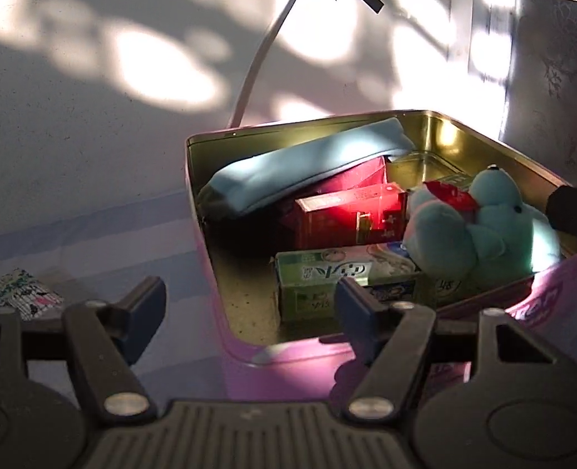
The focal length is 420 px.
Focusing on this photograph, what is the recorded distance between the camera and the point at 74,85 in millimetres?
352

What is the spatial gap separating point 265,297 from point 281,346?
0.434ft

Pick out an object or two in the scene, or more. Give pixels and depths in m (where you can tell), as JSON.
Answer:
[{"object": "small floral-patterned packet", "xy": [19, 298], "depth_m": 0.255}, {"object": "striped bed sheet", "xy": [8, 242], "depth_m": 0.360}, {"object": "tin box", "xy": [375, 120]}, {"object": "pale blue fabric pouch", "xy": [302, 164], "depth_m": 0.340}, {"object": "fuzzy teal plush toy", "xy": [469, 226], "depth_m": 0.229}]

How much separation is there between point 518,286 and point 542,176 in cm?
19.0

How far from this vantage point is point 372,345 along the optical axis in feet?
0.34

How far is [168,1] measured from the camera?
35.6 cm

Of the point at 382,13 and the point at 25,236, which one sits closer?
the point at 25,236

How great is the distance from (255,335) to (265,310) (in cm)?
2.5

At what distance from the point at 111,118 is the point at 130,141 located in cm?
3.5

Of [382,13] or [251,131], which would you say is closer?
[251,131]

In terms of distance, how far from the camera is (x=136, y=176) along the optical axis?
1.432 feet

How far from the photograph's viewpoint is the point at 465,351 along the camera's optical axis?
0.09m

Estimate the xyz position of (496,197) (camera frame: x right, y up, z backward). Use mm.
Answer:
(128, 19, -232)

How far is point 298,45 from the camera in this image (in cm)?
45.5

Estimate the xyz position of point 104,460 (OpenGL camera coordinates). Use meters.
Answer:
(-0.026, -0.034, -0.050)

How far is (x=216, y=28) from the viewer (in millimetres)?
397

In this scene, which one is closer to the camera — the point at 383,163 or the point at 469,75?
the point at 383,163

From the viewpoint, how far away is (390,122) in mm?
401
